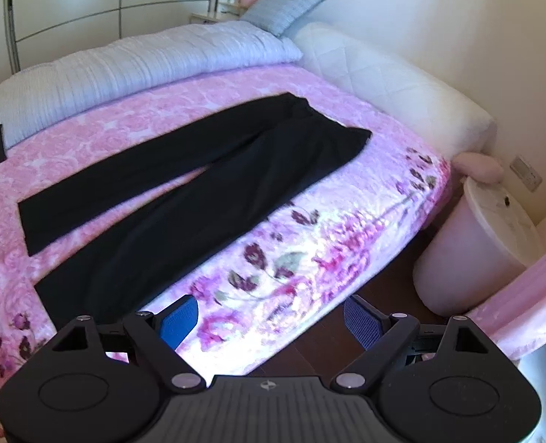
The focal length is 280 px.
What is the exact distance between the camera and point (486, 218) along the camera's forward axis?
2.266 ft

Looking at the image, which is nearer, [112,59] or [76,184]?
[76,184]

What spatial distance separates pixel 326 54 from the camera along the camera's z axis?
45.47 inches

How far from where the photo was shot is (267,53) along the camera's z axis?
1.17m

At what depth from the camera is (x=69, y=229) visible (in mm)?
487

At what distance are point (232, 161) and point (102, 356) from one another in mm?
633

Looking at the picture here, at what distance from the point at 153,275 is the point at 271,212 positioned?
0.891 feet

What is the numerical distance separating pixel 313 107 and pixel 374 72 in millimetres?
371

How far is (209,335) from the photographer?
1.349ft

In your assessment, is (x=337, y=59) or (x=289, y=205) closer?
(x=289, y=205)

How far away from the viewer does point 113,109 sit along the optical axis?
2.696ft

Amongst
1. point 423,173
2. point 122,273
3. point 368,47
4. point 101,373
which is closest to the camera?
point 101,373

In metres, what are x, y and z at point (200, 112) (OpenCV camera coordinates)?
(-0.235, -0.358, 0.836)

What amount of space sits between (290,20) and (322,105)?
643mm

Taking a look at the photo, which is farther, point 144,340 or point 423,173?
point 423,173

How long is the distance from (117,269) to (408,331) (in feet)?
1.64

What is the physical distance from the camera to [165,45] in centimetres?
94.0

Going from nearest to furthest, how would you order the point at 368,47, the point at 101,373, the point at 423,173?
the point at 101,373
the point at 423,173
the point at 368,47

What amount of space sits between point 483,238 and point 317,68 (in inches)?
41.09

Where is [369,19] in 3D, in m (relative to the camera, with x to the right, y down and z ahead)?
(0.466, -1.001, 1.041)

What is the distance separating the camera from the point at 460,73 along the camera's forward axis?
2.823ft

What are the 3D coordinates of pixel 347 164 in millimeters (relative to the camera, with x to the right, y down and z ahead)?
(205, -161, 745)

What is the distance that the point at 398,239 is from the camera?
785 mm
